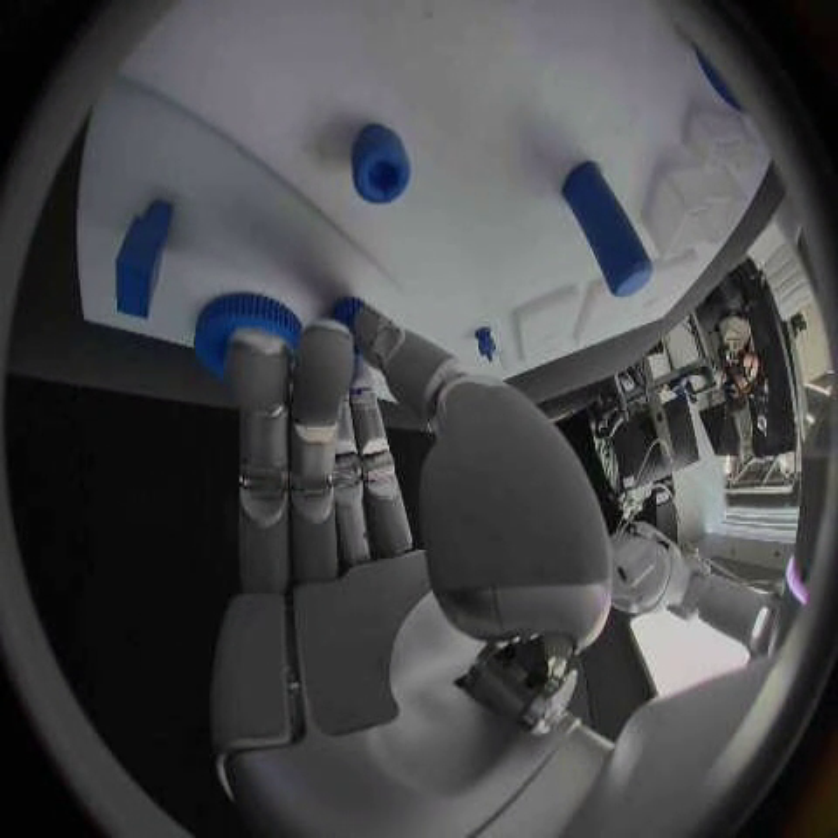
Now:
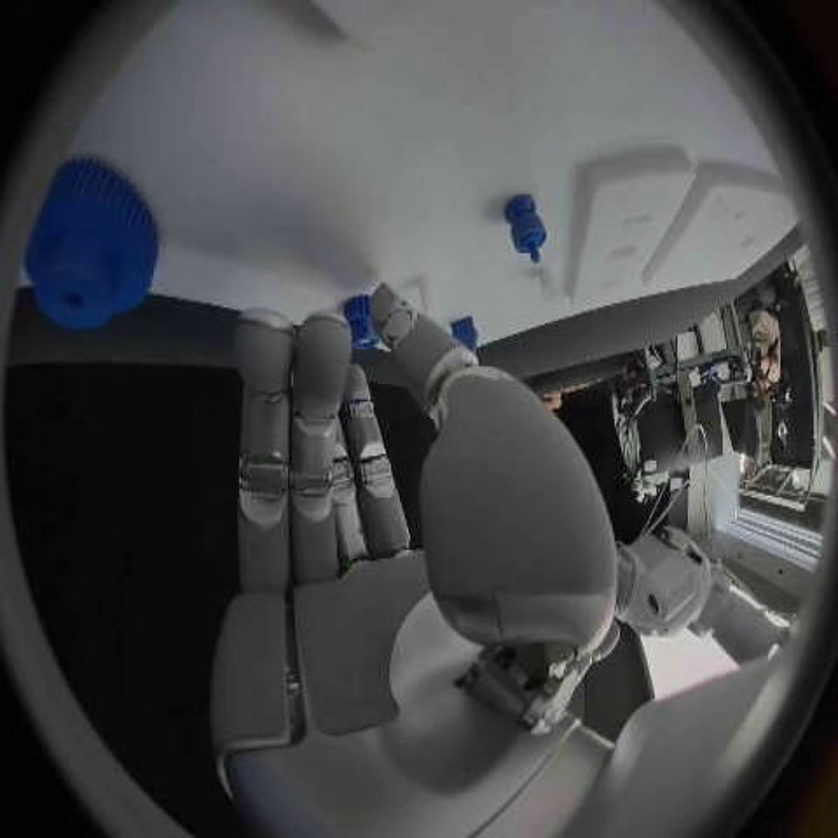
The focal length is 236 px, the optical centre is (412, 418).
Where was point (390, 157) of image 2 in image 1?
[422, 322]
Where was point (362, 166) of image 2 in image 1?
[409, 325]
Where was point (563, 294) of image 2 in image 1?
[518, 360]
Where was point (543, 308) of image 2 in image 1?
[506, 369]
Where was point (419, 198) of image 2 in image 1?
[433, 334]
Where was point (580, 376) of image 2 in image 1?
[558, 408]
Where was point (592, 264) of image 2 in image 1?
[531, 346]
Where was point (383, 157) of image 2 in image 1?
[419, 322]
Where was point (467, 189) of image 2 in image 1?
[456, 329]
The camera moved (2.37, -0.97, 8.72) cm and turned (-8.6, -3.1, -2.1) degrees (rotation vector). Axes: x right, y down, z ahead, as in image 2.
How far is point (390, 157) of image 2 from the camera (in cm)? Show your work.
In image 1: (422, 322)
Lens distortion: too large to triangulate
Depth by eye ≈ 5.4 cm
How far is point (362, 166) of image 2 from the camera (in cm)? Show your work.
In image 1: (409, 325)
Lens distortion: too large to triangulate
Depth by eye ≈ 5.5 cm
